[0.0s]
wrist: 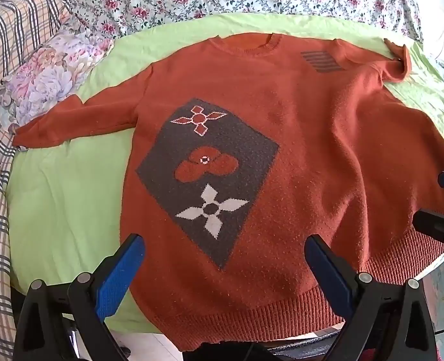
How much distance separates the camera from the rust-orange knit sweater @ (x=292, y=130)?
26.2 cm from the camera.
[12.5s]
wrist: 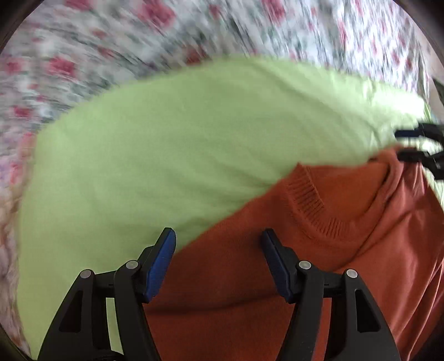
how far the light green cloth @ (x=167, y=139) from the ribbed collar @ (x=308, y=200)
I'd say 14.4 cm.
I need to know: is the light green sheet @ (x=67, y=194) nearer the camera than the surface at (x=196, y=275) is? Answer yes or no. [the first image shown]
No.
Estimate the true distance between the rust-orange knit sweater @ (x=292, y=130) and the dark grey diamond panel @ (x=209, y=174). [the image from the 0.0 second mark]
Roughly 13.4 cm in a straight line.
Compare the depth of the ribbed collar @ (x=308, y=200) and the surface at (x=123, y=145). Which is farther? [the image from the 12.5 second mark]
Probably the surface at (x=123, y=145).
